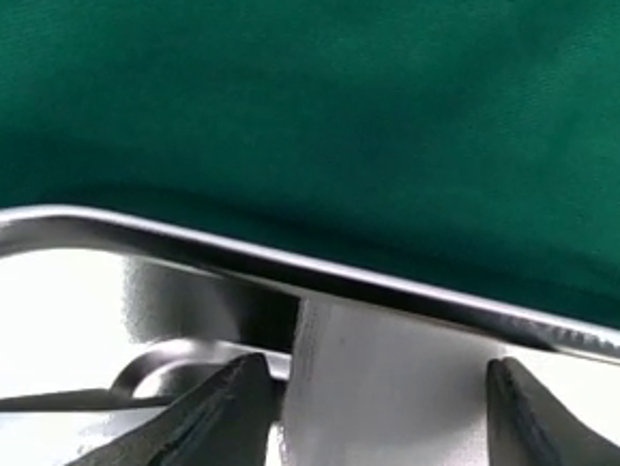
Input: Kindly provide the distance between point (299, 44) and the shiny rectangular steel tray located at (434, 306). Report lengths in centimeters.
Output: Straight line: 5.2 cm.
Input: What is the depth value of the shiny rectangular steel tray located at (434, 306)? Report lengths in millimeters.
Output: The shiny rectangular steel tray located at (434, 306) sits about 112 mm away.
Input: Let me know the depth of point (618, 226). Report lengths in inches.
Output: Roughly 6.1 in.
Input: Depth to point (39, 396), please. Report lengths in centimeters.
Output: 15.4 cm from the camera.
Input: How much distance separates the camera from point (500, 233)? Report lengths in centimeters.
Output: Depth: 15.3 cm.
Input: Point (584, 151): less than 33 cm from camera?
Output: yep
